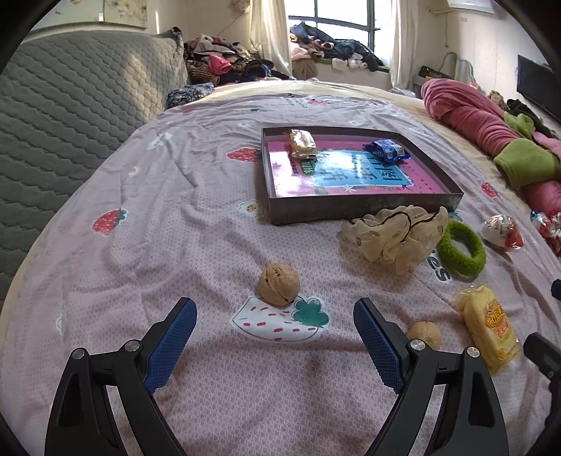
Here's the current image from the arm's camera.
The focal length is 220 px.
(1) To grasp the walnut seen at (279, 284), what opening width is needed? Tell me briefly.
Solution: It's about 3.4 cm across.
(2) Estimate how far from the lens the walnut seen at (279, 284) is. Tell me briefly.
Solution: The walnut seen at (279, 284) sits about 16.5 cm away.
